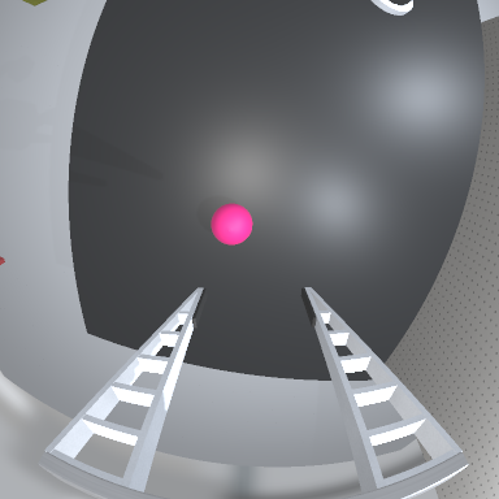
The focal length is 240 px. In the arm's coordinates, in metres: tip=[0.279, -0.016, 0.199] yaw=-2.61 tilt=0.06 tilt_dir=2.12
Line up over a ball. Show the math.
Ball: pixel (231, 224)
Going straight down, the gripper lands at: (253, 211)
Gap right in the image ≈ -0.027 m
Gap up in the image ≈ -0.002 m
Image right, in the arm's axes = (cos(yaw), sin(yaw)) = (cos(-2.61), sin(-2.61)) = (-0.862, -0.507)
Image up, in the arm's axes = (-sin(yaw), cos(yaw)) = (0.507, -0.862)
Move = gap right * image right + gap up * image up = -0.027 * (-0.862, -0.507) + (-0.002) * (0.507, -0.862) = (0.022, 0.015) m
Target = tip + move = (0.279, -0.016) + (0.022, 0.015) = (0.301, -0.001) m
Distance to move = sqrt(0.022^2 + 0.015^2) = 0.027 m
Lined up already (within 0.02 m)? 0.027 >= 0.02, so no
